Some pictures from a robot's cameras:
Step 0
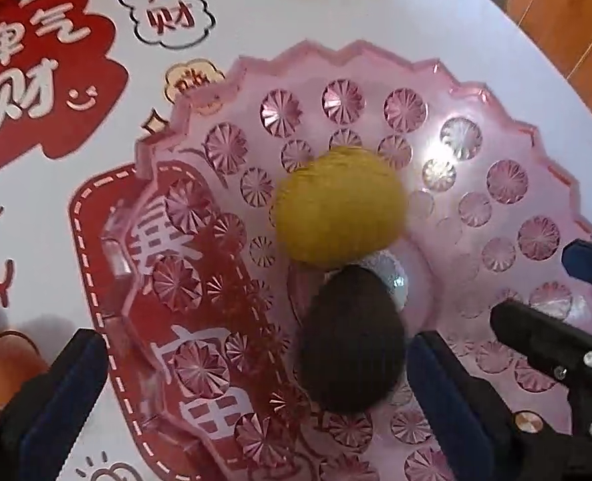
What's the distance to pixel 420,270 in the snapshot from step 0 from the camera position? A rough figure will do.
about 26 centimeters
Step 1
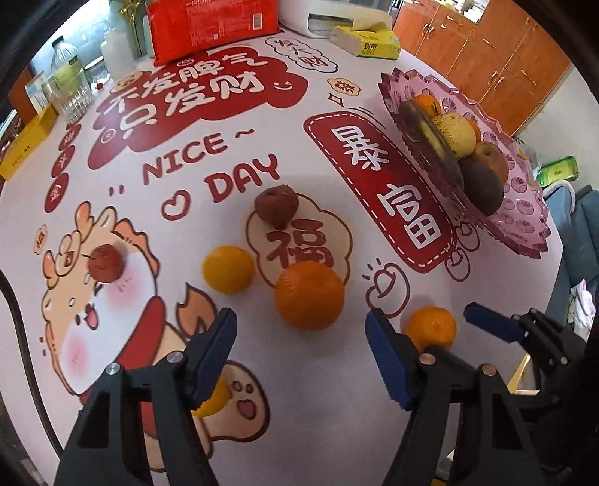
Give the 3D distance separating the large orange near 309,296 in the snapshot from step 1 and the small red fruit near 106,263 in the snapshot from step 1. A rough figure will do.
about 15 centimeters
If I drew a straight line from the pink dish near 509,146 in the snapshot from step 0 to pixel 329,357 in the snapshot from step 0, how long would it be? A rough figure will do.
about 18 centimeters
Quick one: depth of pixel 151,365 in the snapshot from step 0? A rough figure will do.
about 15 centimeters
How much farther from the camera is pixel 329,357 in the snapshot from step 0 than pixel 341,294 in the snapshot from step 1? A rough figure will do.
4 centimeters
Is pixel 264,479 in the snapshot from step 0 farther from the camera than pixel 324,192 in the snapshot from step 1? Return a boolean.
false
